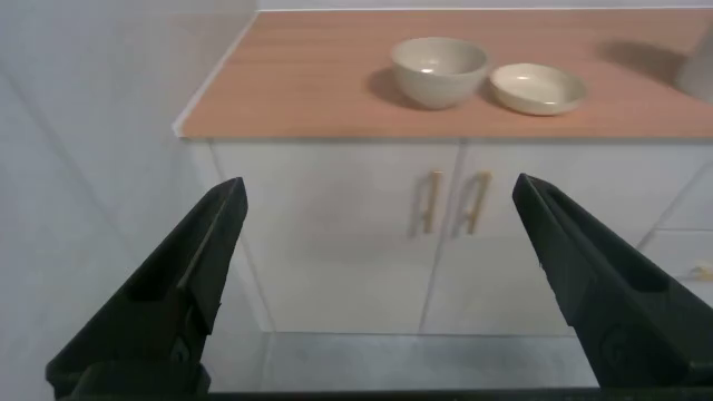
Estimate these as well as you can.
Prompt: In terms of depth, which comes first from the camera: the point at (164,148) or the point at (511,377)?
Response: The point at (164,148).

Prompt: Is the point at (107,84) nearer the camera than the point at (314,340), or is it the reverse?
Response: The point at (107,84).

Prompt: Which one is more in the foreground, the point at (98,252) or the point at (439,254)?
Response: The point at (98,252).

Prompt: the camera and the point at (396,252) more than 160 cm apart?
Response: No.

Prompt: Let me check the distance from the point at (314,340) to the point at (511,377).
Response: 57.7 cm.

